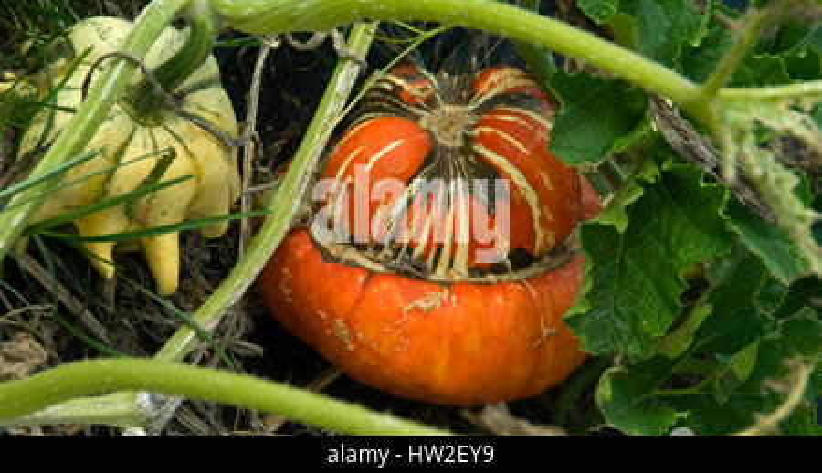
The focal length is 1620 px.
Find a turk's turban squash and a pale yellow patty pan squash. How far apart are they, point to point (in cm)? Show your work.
Turk's turban squash: at (439, 241), depth ≈ 87.9 cm
Pale yellow patty pan squash: at (139, 145), depth ≈ 80.7 cm
Offset in the image plane ≈ 15.8 cm
Depth offset = 87.9 - 80.7 = 7.2 cm
Distance = √(offset in the image plane² + depth offset²) = √(15.8² + 7.2²) = 17.4 cm
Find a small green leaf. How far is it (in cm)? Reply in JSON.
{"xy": [647, 263], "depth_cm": 81.0}
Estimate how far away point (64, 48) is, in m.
0.821
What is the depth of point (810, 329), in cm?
83.6
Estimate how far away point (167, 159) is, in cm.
80.5
